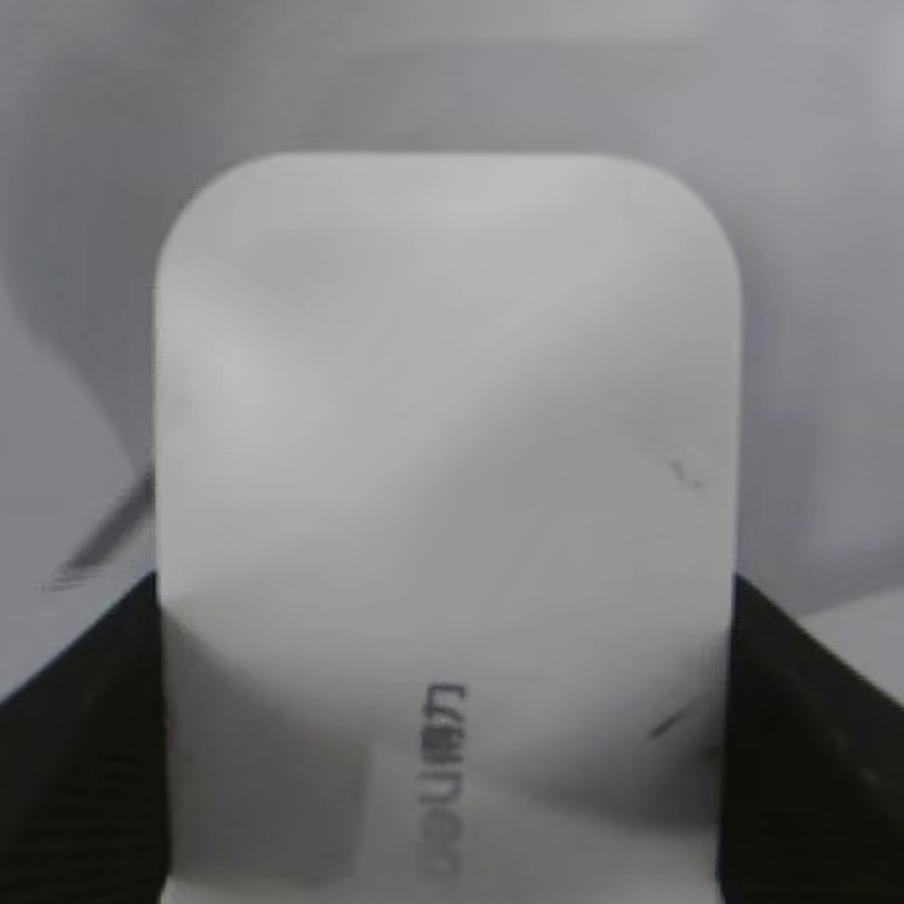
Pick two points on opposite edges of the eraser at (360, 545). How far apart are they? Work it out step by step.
Physical size ≈ 6.0 cm
Edges: (158, 545), (734, 545)
Size in the image = 734 - 158 = 576 px
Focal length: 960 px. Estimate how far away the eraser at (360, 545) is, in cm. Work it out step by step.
Distance from the camera = focal length * physical size / size in the image = 960 * 6.0 / 576 = 10.0 cm
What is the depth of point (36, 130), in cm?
12.8
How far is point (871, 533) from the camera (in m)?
0.135
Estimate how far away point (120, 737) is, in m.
0.089
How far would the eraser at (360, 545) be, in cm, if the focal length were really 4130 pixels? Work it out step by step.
Distance from the camera = focal length * physical size / size in the image = 4130 * 6.0 / 576 = 43.0 cm
